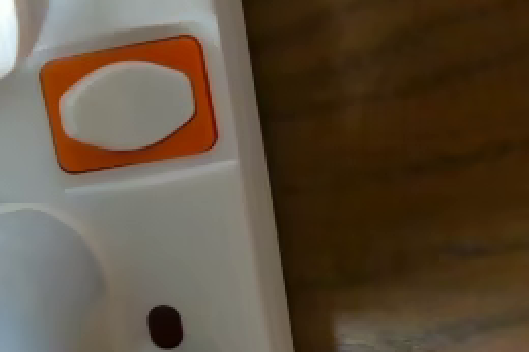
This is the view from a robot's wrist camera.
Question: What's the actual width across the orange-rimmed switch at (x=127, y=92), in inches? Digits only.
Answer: 0.6

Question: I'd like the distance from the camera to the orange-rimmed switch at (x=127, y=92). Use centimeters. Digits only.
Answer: 8.7

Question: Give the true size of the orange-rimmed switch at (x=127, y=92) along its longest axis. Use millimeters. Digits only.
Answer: 21

